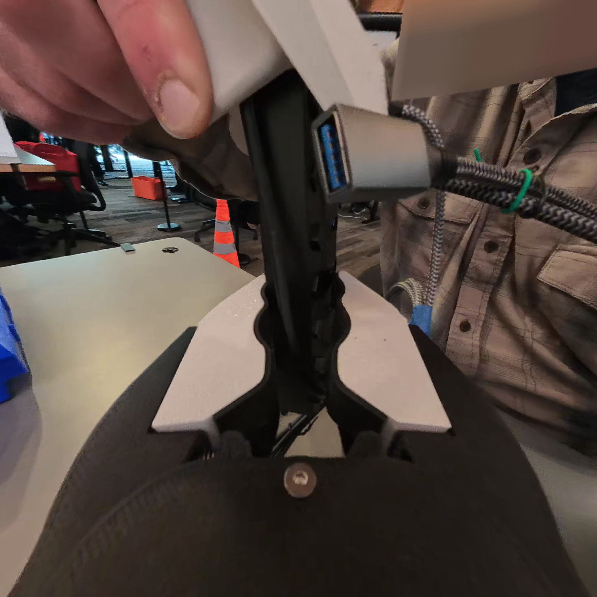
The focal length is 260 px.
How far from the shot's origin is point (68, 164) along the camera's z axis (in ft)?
5.972

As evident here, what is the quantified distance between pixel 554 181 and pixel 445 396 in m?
0.281

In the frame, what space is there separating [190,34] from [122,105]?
4.0cm

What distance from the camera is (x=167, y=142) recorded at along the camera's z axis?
0.660ft

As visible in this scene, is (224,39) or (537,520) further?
(224,39)

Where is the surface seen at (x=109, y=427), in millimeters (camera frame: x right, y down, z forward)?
(-44, 30, 62)

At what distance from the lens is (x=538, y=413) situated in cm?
26.9

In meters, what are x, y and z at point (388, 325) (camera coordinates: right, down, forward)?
(0.032, 0.010, 0.092)

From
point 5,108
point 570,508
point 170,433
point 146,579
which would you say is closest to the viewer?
point 146,579

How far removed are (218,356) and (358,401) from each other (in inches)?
1.69

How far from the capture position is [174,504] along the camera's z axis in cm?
4.6

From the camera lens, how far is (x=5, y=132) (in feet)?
4.164

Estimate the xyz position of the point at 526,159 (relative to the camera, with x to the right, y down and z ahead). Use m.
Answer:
(0.218, -0.132, 0.245)

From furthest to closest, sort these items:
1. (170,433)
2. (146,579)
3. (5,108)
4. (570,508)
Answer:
1. (570,508)
2. (5,108)
3. (170,433)
4. (146,579)

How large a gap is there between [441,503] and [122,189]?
18.814 feet

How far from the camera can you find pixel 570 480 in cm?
23.7

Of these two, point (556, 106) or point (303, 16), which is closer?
point (303, 16)

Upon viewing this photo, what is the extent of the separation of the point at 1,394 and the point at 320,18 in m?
0.370

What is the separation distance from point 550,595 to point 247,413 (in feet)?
0.198

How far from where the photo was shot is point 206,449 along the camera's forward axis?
64mm

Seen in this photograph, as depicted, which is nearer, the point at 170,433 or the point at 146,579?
the point at 146,579

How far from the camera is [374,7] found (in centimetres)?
429.1

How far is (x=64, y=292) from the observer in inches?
16.46
